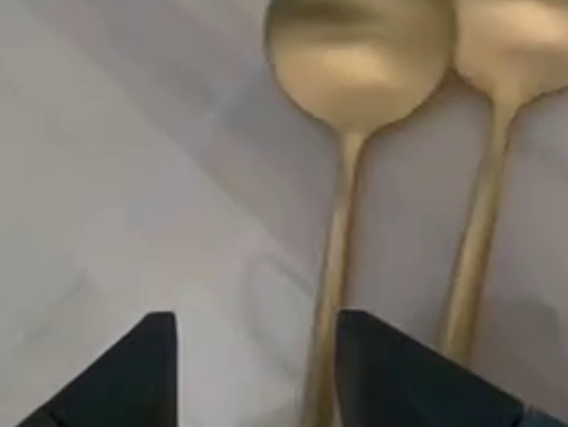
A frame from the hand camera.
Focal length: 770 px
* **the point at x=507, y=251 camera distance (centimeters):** 16
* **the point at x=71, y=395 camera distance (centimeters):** 8
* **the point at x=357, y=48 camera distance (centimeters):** 16
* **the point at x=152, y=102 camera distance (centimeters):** 19
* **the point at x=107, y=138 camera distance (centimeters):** 19
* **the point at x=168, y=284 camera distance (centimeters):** 18
